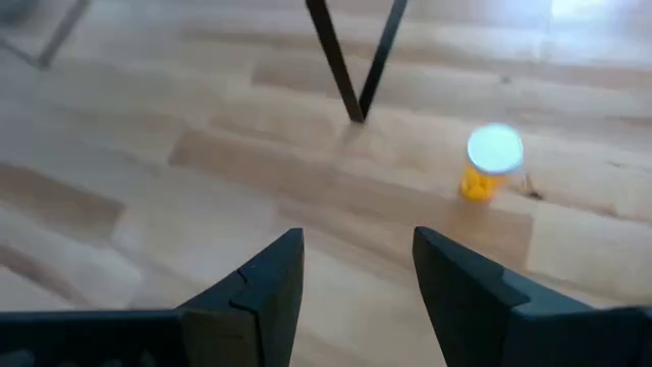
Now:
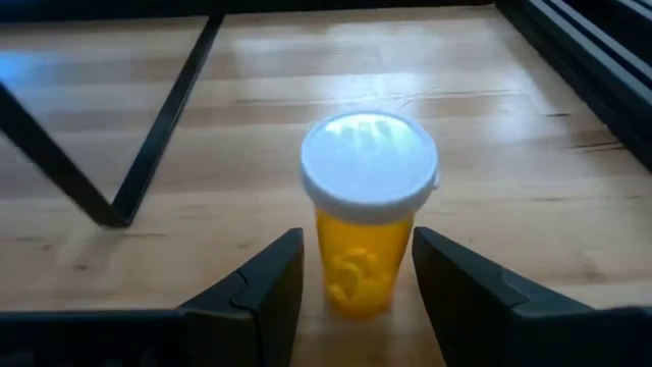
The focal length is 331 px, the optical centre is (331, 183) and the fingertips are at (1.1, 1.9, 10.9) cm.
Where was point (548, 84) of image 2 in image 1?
out of view
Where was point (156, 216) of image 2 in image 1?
[379, 121]
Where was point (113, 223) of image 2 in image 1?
[357, 118]
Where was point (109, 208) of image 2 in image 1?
[357, 105]
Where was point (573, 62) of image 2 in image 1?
out of view
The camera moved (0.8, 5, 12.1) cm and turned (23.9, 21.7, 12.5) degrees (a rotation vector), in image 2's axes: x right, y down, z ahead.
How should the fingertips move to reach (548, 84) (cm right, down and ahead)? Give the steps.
Same point in image 1: out of view, so can't triangulate
Depth by eye ≈ 18.4 cm
Right of the camera ≈ 12.2 cm
Down from the camera ≈ -5.6 cm
From the fingertips = (right, down, depth) - fingertips = (12.2, -5.6, 18.4) - (1.1, 1.9, 10.9) = (11.1, -7.5, 7.5) cm
If I closed now, would that point be between the fingertips? no
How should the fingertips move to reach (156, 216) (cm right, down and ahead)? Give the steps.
Same point in image 1: (379, 121)
Lens distortion: small
Corrected for the turn = (379, 121) rotated by (-23.9, -21.7, -12.5) degrees = (251, 267)
Shift in x = 251 - 156 = 95 px
Pixels from centre = 251 - 331 = -80 px
Depth = (focal length * move right - pixels from centre * move ahead) / shift = (331 * 0.8 - (-80) * 12.1) / 95 = (264.8 - (-968)) / 95 = 1232.8 / 95 = 13.0 cm
Right of the camera = (x - centre x) * depth / focal length = (156 - 331) * 13.0 / 331 = -6.9 cm
Down from the camera = (y - centre y) * depth / focal length = (216 - 183) * 13.0 / 331 = 1.3 cm
From the fingertips = (right, down, depth) - fingertips = (-6.9, 1.3, 13.0) - (1.1, 1.9, 10.9) = (-8.0, -0.6, 2.1) cm
If I closed now, would that point be between the fingertips? no
